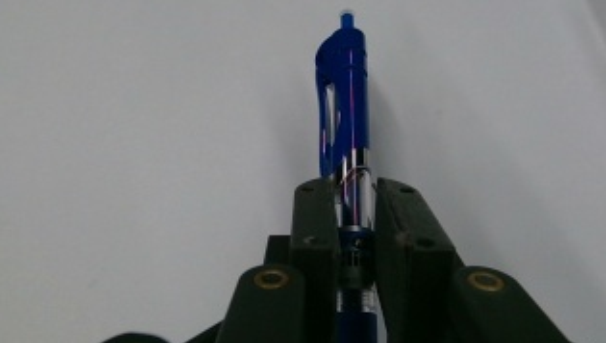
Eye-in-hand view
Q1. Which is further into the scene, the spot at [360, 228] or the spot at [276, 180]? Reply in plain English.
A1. The spot at [276, 180] lies farther out.

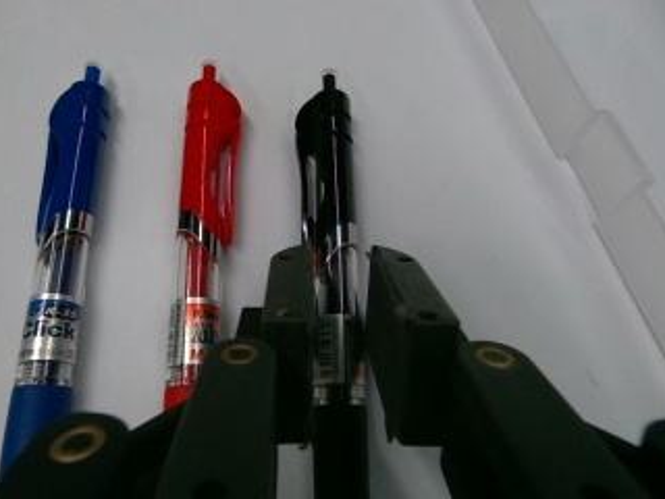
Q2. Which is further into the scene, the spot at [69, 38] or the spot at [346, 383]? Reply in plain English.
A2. The spot at [69, 38] lies farther out.

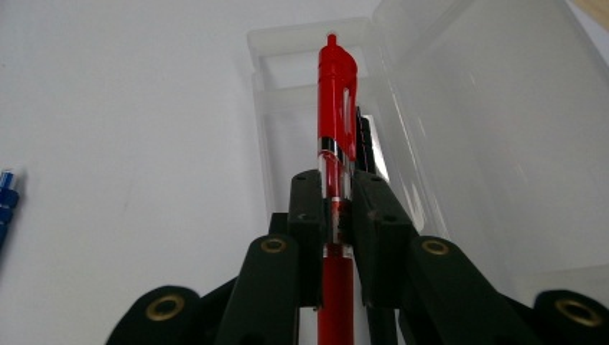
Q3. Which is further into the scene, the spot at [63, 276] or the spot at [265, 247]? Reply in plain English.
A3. The spot at [63, 276] lies farther out.

